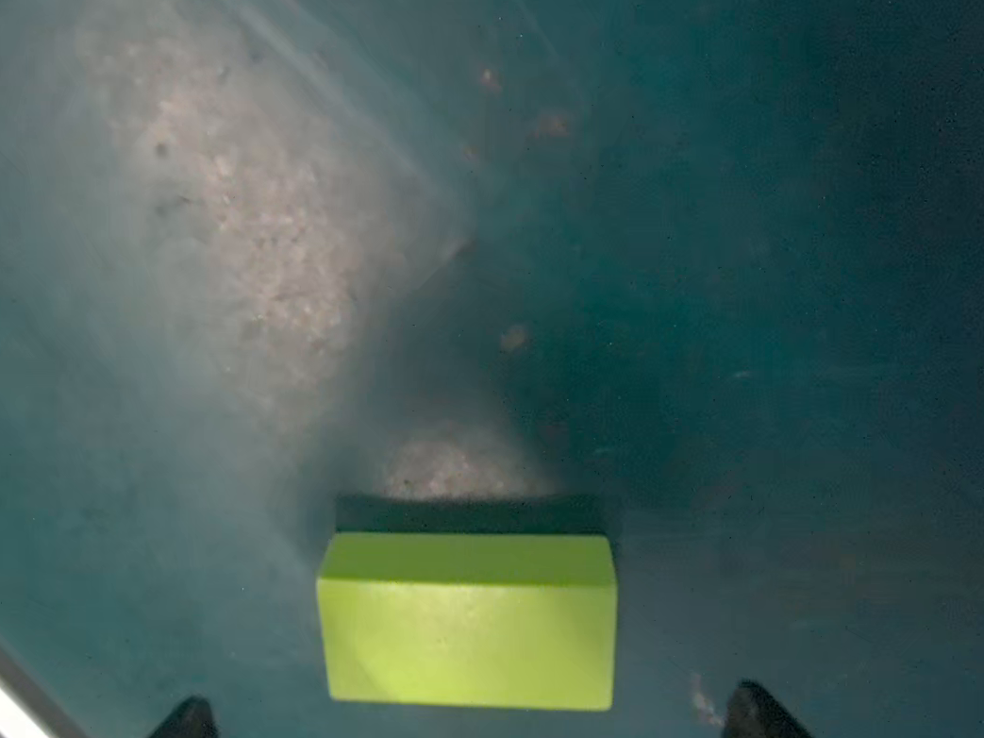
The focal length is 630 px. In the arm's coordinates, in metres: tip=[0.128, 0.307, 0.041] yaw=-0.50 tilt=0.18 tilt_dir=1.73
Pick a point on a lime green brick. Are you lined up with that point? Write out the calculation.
Lime green brick: pixel (467, 625)
Where the gripper would land: (456, 646)
Error right in the image ≈ 0.002 m
Error up in the image ≈ 0.003 m
Image right, in the arm's axes = (cos(yaw), sin(yaw)) = (cos(-0.50), sin(-0.50)) = (0.878, -0.479)
Image up, in the arm's axes = (-sin(yaw), cos(yaw)) = (0.479, 0.878)
Move = error right * image right + error up * image up = 0.002 * (0.878, -0.479) + 0.003 * (0.479, 0.878) = (0.003, 0.002) m
New position = tip + move = (0.128, 0.307) + (0.003, 0.002) = (0.131, 0.309) m
Length of the move = sqrt(0.003^2 + 0.002^2) = 0.004 m
Lined up (within 0.02 m)? 0.004 < 0.02, so yes
